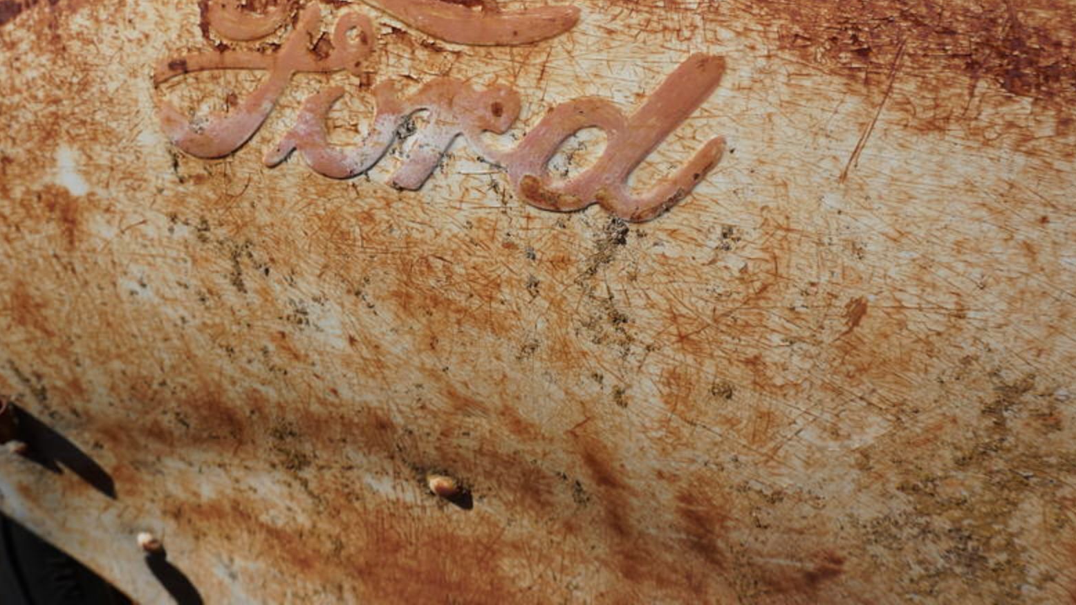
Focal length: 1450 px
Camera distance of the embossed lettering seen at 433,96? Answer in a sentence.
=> The embossed lettering seen at 433,96 has a depth from the camera of 54.1 cm.
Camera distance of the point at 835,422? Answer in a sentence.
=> The point at 835,422 has a depth from the camera of 52.2 cm.
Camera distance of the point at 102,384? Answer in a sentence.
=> The point at 102,384 has a depth from the camera of 63.7 cm.
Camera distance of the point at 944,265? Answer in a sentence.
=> The point at 944,265 has a depth from the camera of 50.1 cm.
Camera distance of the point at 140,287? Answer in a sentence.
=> The point at 140,287 has a depth from the camera of 60.4 cm.
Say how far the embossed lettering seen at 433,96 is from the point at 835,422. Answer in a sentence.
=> Taking depth into account, the embossed lettering seen at 433,96 and the point at 835,422 are 18.8 cm apart.
